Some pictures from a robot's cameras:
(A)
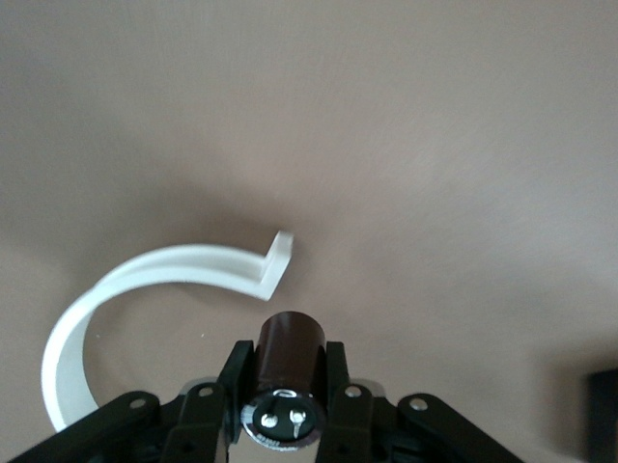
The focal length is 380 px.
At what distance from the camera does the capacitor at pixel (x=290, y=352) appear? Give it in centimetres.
13.8
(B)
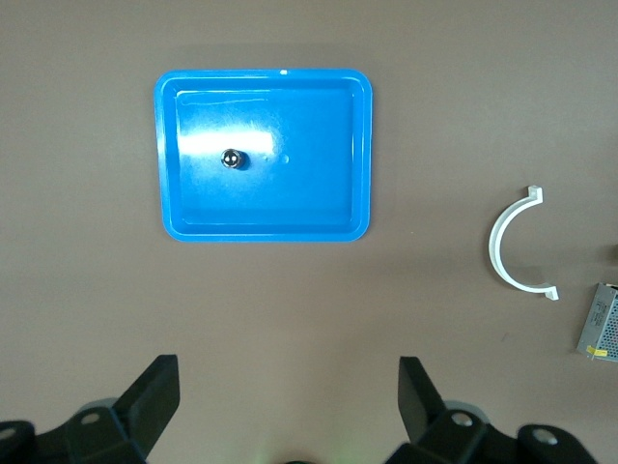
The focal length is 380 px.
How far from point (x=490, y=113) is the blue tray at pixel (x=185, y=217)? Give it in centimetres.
52.9
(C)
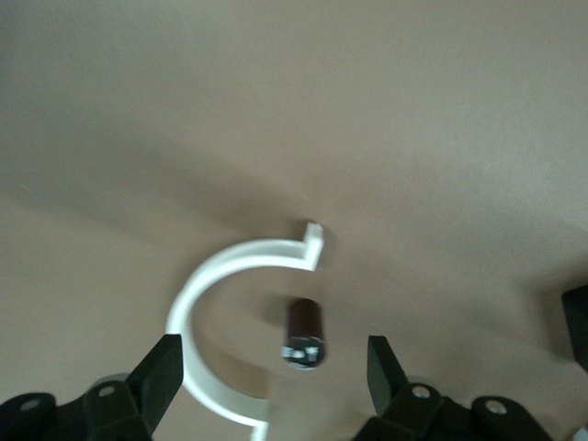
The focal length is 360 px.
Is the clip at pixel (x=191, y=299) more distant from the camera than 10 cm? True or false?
true
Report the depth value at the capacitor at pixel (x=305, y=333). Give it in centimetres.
25.1
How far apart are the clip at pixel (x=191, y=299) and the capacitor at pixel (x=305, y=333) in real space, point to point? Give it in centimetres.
8.4
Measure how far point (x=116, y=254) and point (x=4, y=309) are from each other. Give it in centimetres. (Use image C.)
11.1
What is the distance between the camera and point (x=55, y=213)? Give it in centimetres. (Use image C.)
25.6
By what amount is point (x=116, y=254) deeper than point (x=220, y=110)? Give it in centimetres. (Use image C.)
3.6
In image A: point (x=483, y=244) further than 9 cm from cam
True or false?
true
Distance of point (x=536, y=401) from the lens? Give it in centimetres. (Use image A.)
23.0
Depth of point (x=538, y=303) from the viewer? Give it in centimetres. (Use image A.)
20.5
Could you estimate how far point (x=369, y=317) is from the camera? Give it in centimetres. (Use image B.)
66.4
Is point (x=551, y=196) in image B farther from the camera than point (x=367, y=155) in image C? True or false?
true
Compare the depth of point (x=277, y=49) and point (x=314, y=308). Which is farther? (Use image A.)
point (x=314, y=308)
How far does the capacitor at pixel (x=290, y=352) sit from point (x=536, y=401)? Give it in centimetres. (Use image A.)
18.4
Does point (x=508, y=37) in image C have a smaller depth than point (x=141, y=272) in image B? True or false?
true
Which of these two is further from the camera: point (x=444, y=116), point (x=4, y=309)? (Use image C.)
point (x=4, y=309)
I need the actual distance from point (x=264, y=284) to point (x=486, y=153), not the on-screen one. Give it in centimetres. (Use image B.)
43.1
